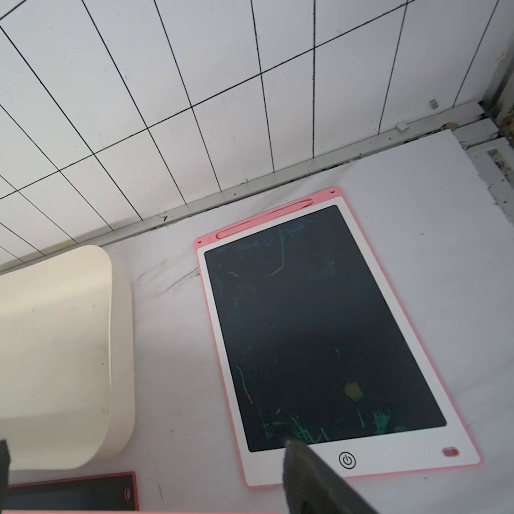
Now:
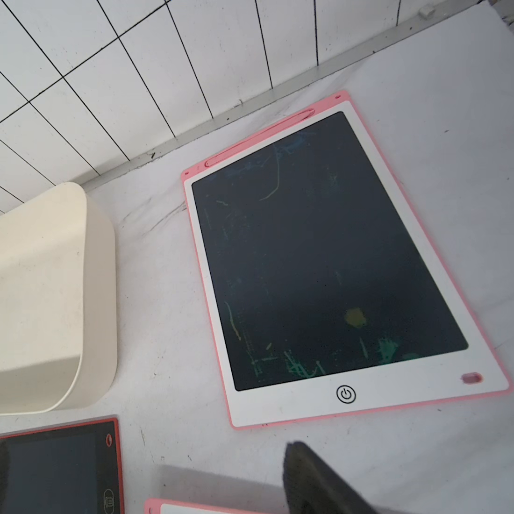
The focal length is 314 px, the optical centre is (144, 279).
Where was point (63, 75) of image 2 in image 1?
[94, 153]
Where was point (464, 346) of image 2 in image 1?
[443, 423]
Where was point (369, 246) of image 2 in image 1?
[362, 328]
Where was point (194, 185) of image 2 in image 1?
[206, 254]
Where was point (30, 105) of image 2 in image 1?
[59, 173]
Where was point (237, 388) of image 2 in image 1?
[250, 449]
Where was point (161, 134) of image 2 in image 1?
[174, 201]
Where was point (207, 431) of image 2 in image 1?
[222, 488]
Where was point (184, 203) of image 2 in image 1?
[198, 269]
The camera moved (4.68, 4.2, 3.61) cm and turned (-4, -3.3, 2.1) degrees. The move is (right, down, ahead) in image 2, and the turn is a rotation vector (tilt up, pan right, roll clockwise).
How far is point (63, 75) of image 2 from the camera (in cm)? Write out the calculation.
Same point in image 1: (94, 153)
Lens distortion: small, but non-square pixels can throw off triangulation
Estimated depth ≈ 36.7 cm
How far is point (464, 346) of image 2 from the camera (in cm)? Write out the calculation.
Same point in image 1: (443, 423)
Lens distortion: small, but non-square pixels can throw off triangulation
Estimated depth ≈ 22.2 cm
